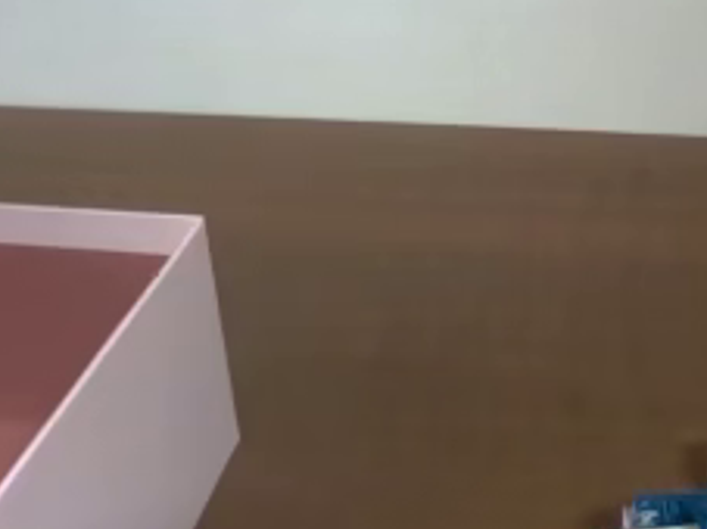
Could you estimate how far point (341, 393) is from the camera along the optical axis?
40.9 centimetres

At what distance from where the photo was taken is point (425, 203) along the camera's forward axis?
54.6 centimetres

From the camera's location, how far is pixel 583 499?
0.34 meters

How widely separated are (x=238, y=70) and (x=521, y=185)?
0.653 ft

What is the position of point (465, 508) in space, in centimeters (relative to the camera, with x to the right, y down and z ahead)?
(3.9, 8.4, 34.7)

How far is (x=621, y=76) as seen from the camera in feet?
1.93

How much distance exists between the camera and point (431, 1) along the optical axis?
59.4cm

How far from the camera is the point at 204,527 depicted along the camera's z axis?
35.4cm

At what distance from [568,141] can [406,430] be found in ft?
0.92

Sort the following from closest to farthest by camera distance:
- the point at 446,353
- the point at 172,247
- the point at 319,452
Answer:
the point at 172,247, the point at 319,452, the point at 446,353

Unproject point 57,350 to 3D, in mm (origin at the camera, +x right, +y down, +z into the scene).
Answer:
(-101, 30, 381)

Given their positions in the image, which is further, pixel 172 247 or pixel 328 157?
pixel 328 157

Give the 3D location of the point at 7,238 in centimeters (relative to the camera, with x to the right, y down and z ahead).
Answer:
(-11.1, -0.9, 35.9)

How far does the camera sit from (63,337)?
14.87 inches

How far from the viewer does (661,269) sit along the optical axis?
0.47m

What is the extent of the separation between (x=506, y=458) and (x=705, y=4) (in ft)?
1.07

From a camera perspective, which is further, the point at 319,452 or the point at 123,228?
the point at 319,452

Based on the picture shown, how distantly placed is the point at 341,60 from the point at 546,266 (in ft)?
0.71

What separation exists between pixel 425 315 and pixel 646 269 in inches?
4.34

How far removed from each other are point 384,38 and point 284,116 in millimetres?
85

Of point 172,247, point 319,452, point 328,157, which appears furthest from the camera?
point 328,157

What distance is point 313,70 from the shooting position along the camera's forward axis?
24.92 inches

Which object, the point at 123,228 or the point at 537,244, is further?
the point at 537,244
